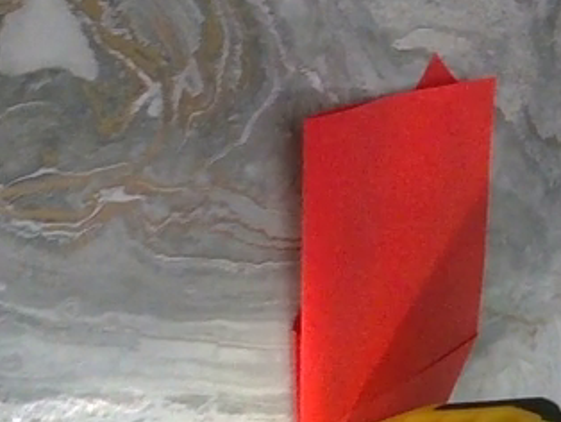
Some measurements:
Estimate the true distance between point (536, 201) and point (59, 197). [cm]
20.4 cm

which one closer to camera, point (536, 201) or point (424, 34)?
point (424, 34)

What's the range from the camera to point (59, 197) in cm?
14.9 cm

Range to point (538, 27) in cm?
26.5 cm

What distance is point (174, 54) from the camera at in cm?
16.2 cm

Say how far point (424, 34) is from point (174, 54). [cm]
9.3 cm

Please compute the straight-line distance between point (218, 247) and point (538, 27). [cm]
16.0 cm

